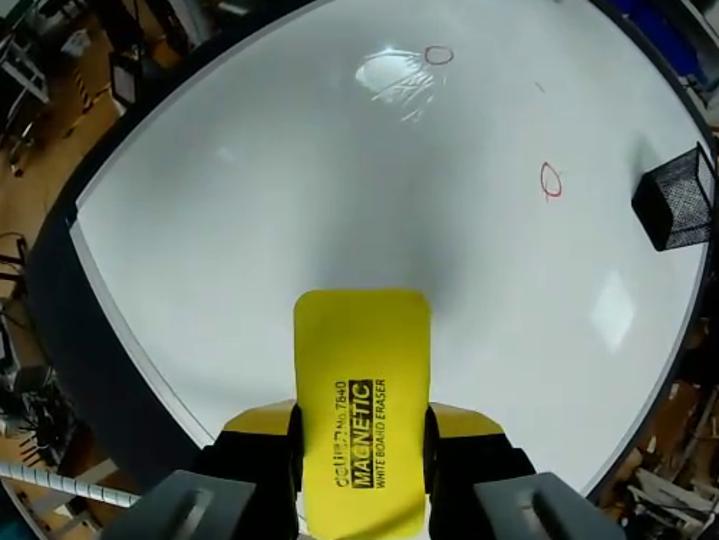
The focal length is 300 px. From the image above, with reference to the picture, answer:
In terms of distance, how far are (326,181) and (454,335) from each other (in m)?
0.141

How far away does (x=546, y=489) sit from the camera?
0.046 m

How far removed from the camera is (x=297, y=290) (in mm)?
201

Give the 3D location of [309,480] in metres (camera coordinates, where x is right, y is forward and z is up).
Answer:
(-0.018, 0.085, -0.073)

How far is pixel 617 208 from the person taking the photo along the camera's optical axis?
21.5 cm

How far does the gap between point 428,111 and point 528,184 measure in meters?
0.102

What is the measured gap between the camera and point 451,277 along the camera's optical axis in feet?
0.671

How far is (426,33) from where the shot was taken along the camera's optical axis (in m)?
0.233

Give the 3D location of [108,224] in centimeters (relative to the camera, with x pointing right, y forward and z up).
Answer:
(-23.1, 20.5, 4.3)

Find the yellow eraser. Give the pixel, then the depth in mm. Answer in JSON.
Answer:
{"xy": [362, 333], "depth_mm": 97}

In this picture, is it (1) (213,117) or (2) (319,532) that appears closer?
(2) (319,532)

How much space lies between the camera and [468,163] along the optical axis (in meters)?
0.215

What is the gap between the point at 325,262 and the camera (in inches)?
8.04

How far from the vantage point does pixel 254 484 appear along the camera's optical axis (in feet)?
0.176

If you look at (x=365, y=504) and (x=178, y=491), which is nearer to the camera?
(x=178, y=491)

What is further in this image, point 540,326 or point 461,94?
point 461,94

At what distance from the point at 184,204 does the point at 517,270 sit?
0.263 meters

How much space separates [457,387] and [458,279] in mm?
77
